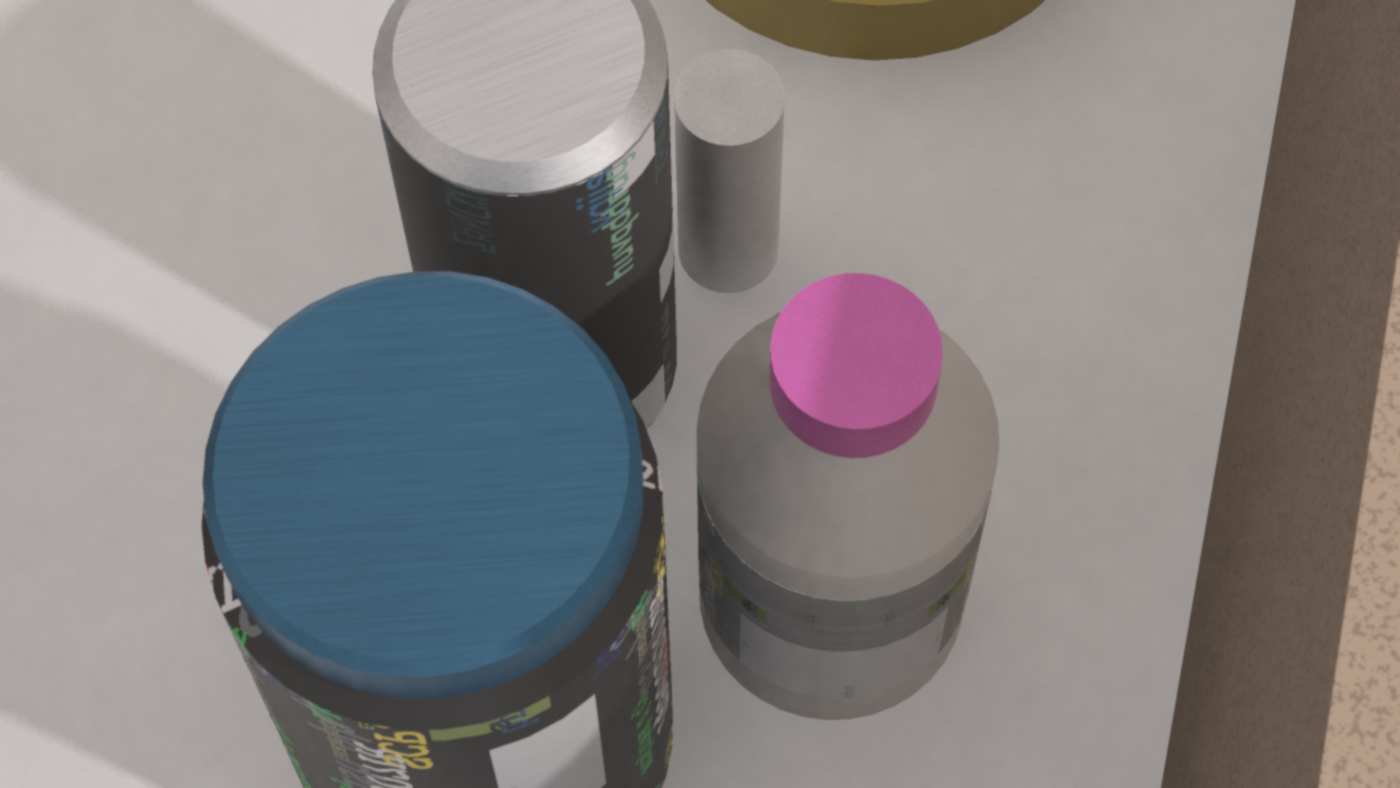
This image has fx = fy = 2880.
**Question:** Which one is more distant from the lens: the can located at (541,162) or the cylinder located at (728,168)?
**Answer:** The cylinder is farther.

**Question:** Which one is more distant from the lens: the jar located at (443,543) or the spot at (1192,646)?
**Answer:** The spot at (1192,646) is farther.

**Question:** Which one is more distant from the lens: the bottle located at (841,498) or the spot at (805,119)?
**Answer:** The spot at (805,119) is farther.

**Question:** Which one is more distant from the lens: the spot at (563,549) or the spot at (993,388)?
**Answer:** The spot at (993,388) is farther.

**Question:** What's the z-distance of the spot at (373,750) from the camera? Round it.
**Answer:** Its depth is about 48 cm.

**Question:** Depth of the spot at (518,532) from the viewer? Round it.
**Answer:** Roughly 46 cm.

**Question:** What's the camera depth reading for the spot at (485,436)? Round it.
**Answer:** Close to 47 cm.

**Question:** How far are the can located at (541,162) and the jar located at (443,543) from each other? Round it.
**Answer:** My estimate is 8 cm.

